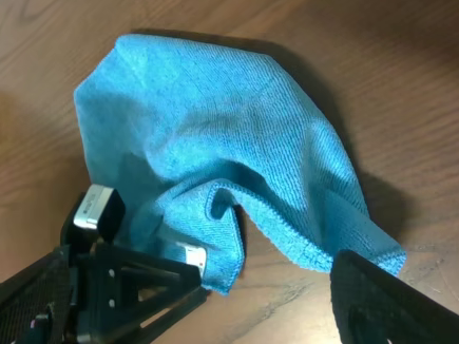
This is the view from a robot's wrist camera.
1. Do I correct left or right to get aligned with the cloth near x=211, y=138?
right
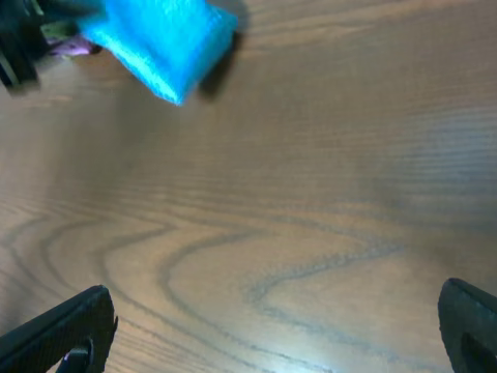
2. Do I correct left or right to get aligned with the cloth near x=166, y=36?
left
